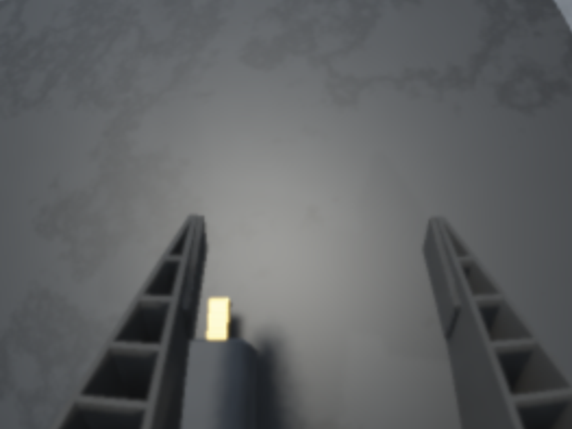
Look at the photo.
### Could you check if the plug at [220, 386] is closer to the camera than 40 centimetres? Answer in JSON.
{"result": true}

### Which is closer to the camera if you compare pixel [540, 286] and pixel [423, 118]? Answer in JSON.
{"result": "pixel [540, 286]"}

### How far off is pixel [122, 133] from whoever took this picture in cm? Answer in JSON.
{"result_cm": 24.8}

